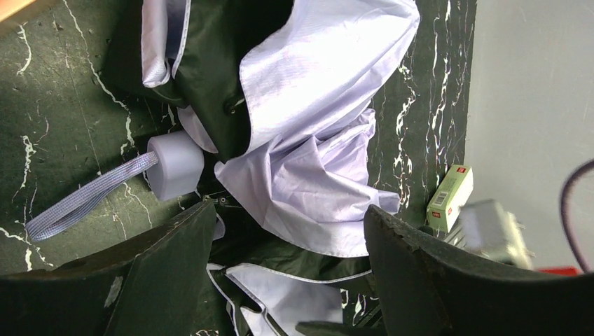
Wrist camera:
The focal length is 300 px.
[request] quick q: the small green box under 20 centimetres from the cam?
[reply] nope
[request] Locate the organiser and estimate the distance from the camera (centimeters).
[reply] not in frame
